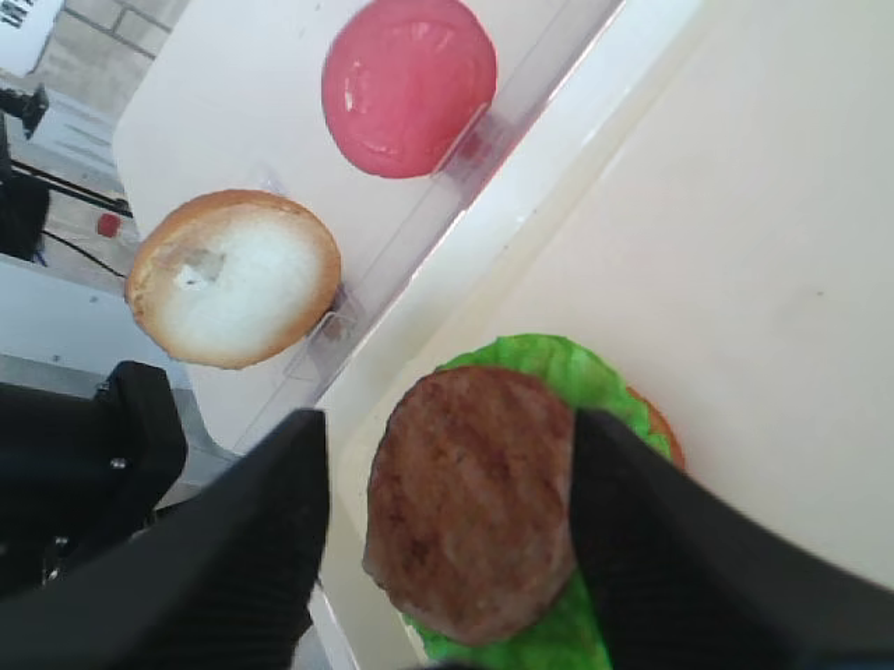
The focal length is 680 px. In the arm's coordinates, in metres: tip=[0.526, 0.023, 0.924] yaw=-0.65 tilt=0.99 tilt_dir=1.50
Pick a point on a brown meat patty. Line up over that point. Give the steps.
Brown meat patty: at (470, 554)
Going straight down, the gripper lands at: (703, 518)
Offset right in the image ≈ -0.062 m
Offset up in the image ≈ -0.011 m
Image right, in the arm's axes = (cos(yaw), sin(yaw)) = (cos(-0.65), sin(-0.65)) = (0.796, -0.605)
Image up, in the arm's axes = (-sin(yaw), cos(yaw)) = (0.605, 0.796)
Move = offset right × image right + offset up × image up = -0.062 × (0.796, -0.605) + (-0.011) × (0.605, 0.796) = (-0.056, 0.029) m
Goal = tip + move = (0.526, 0.023) + (-0.056, 0.029) = (0.470, 0.052) m
Distance to move = √((-0.056)² + 0.029²) = 0.063 m
Lined up to begin with (within 0.02 m)? 0.063 ≥ 0.02, so no
